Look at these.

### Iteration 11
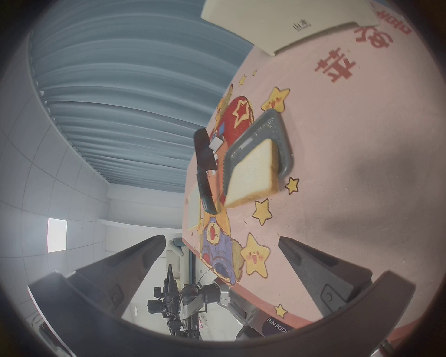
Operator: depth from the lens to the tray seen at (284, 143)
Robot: roughly 13.7 cm

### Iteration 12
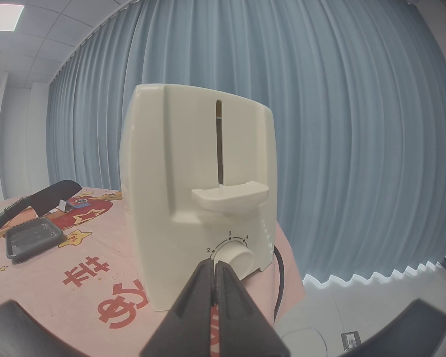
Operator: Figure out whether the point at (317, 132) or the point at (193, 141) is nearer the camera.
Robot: the point at (193, 141)
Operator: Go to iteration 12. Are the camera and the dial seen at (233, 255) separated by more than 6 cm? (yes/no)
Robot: yes
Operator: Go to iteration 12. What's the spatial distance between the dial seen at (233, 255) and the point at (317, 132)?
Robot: roughly 86.6 cm
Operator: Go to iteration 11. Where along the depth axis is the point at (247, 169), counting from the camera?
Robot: roughly 17.3 cm
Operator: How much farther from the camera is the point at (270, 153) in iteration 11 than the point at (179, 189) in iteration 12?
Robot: 5.2 cm
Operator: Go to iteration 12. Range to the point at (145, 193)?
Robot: roughly 7.3 cm
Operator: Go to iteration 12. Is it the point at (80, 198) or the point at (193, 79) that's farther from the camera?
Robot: the point at (193, 79)
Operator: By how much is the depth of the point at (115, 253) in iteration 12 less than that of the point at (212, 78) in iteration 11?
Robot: 58.7 cm
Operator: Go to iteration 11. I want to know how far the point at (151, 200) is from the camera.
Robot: roughly 340.3 cm
